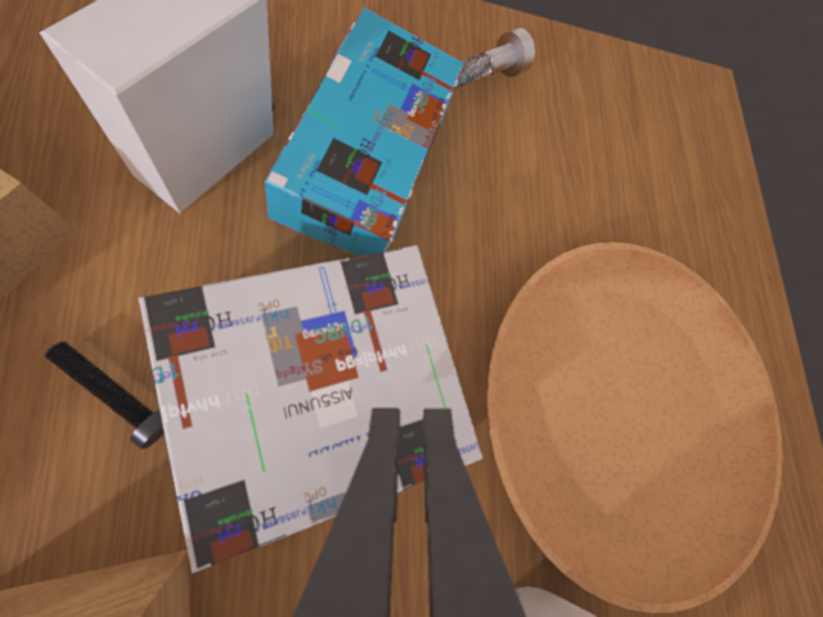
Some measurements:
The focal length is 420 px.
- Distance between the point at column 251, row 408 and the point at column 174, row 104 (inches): 3.9 in
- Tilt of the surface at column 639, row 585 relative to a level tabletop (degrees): 38°
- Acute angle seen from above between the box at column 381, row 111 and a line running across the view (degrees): 70°
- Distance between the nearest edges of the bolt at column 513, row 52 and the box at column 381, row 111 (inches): 0.3 in
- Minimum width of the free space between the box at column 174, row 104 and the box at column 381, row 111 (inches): 0.6 in
